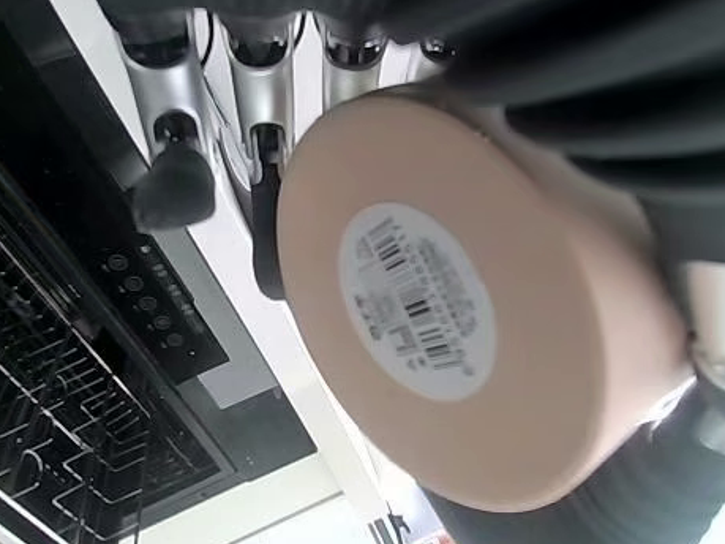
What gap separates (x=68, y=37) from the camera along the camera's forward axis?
12.93 inches

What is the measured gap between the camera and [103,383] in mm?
558

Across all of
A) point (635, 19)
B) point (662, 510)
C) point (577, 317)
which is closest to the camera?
point (635, 19)

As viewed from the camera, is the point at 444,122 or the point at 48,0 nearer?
the point at 444,122

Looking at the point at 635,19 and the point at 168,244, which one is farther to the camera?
the point at 168,244

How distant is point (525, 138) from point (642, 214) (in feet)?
0.06

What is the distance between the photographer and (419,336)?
0.320 feet

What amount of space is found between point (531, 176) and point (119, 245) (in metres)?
0.42

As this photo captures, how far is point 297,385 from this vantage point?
500 mm

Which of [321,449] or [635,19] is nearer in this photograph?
[635,19]

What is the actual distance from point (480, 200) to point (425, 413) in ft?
0.17

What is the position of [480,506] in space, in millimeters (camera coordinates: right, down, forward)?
(24, 48, 104)

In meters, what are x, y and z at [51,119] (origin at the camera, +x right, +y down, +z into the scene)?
(-0.231, -0.113, 0.356)

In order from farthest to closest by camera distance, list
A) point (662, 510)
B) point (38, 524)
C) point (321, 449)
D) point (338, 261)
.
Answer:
point (321, 449) > point (38, 524) > point (662, 510) > point (338, 261)

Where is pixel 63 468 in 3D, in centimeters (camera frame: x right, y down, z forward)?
(-32.9, 21.6, 53.6)

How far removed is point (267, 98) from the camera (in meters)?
0.12

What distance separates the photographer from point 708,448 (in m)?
0.13

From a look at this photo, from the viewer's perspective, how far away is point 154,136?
0.372ft

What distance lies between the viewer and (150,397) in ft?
1.71

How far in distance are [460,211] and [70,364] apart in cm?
58.0

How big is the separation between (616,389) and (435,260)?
1.34 inches

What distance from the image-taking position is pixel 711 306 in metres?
0.07
